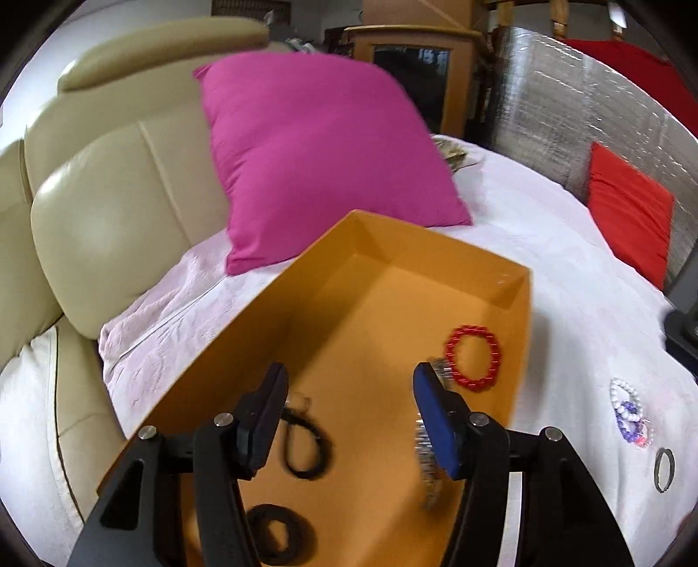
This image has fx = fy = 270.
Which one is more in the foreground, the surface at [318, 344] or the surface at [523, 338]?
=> the surface at [523, 338]
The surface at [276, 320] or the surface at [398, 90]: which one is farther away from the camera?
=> the surface at [398, 90]
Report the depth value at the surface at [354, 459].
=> 16.8 cm
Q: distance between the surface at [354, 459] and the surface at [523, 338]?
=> 15.4 cm
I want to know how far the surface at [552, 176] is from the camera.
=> 70.8 cm
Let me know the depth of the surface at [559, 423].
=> 16.7 cm
